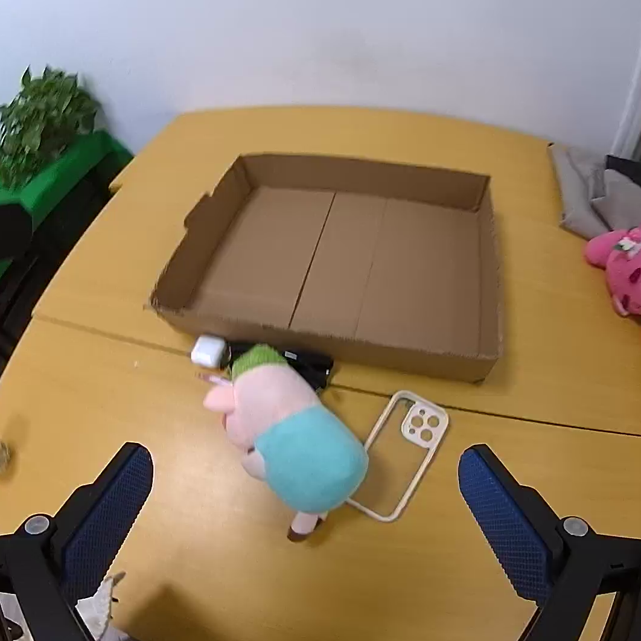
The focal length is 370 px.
Q: Quick check: width of the teal shirt at (315, 462) in millimetres? No need to be exact.
A: 94mm.
Q: In this image, which is closer: the shallow cardboard box at (359, 260) or the teal shirt at (315, 462)?
A: The teal shirt.
